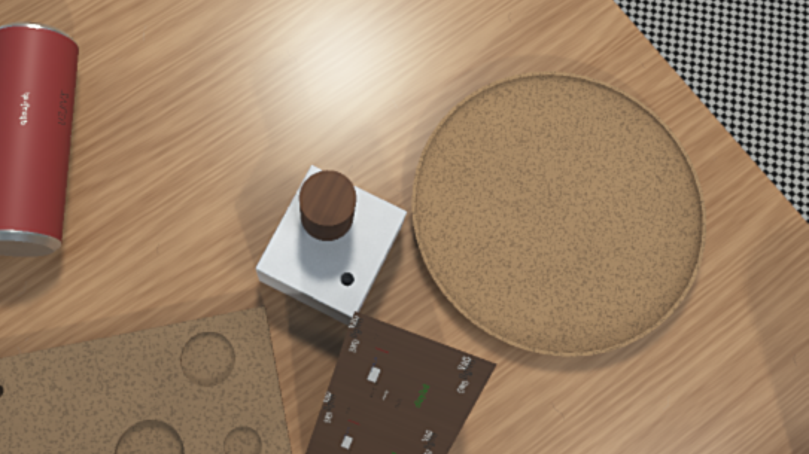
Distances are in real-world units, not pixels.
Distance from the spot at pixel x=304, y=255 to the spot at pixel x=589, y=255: 0.18 metres
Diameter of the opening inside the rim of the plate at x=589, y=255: 0.18 metres
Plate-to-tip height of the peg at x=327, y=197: 0.04 metres
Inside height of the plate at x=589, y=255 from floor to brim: 0.01 metres
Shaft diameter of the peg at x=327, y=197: 0.03 metres
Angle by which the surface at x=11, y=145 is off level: 4 degrees
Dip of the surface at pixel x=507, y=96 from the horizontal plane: 24 degrees
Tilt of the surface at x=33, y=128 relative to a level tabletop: 28 degrees
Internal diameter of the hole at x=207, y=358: 0.03 metres
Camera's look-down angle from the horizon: 75 degrees
